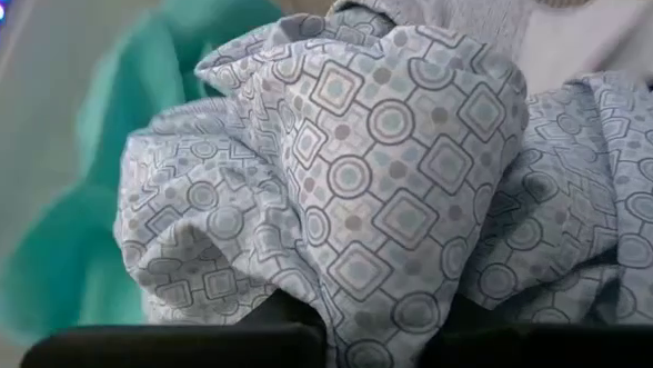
Prompt: Judge whether the patterned pale garment at 383,157 lies more than 3.6 cm away from the camera. Return a boolean.
Response: true

Prompt: Not the pixel distance, the real one: how far is the surface at 483,93 from the patterned pale garment at 383,157?
Response: 2.2 cm

Prompt: i need the depth for the surface at 188,125
Response: 10.7 cm

Prompt: Given 20 cm, is the surface at 337,87 nearer the camera than that? Return a boolean.
Response: true

